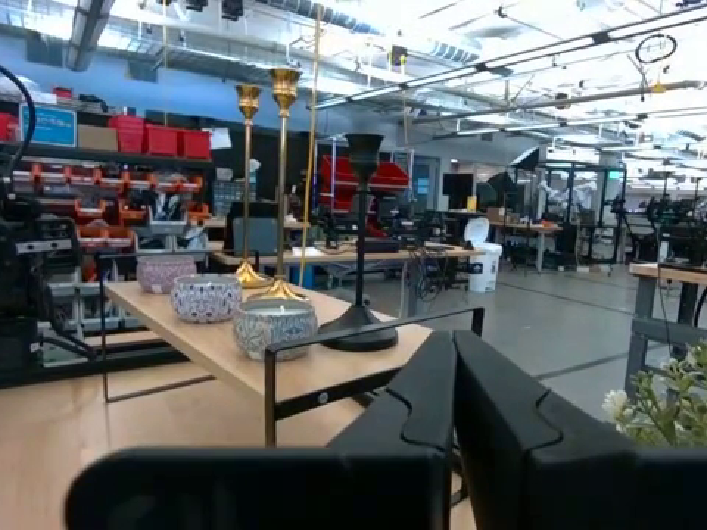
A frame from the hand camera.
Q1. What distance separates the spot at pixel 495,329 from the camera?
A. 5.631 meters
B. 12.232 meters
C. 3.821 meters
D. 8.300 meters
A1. C.

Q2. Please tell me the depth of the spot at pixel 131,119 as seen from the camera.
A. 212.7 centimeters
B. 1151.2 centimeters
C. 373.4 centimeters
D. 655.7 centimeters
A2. A.

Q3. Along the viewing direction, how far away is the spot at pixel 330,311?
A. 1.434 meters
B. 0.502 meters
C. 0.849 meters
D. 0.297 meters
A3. B.

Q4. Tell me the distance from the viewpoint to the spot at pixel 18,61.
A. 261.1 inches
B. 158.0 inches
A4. B.

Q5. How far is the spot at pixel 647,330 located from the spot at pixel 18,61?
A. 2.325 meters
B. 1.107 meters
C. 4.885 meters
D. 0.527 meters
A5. C.

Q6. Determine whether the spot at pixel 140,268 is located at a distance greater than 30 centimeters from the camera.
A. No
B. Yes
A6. B.

